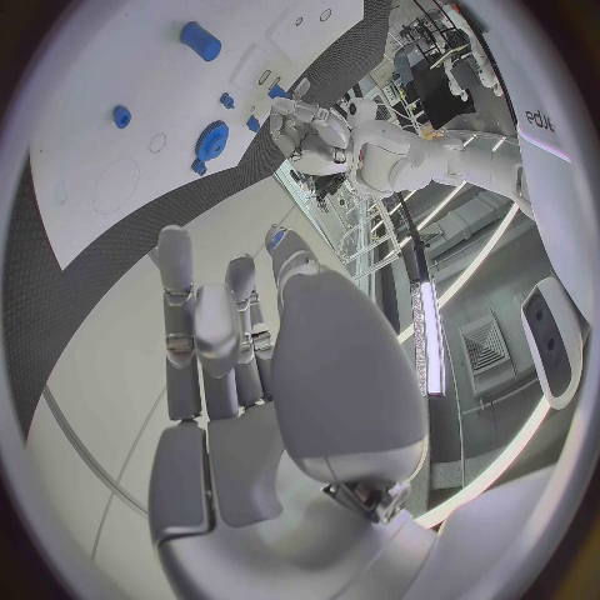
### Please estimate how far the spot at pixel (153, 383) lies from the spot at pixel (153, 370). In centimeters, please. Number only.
6.9

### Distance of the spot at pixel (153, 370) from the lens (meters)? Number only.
0.867

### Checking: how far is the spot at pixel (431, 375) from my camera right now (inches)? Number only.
18.1

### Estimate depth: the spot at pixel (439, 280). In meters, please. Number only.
2.546

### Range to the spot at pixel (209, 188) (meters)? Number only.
0.342

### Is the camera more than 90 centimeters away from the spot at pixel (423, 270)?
no

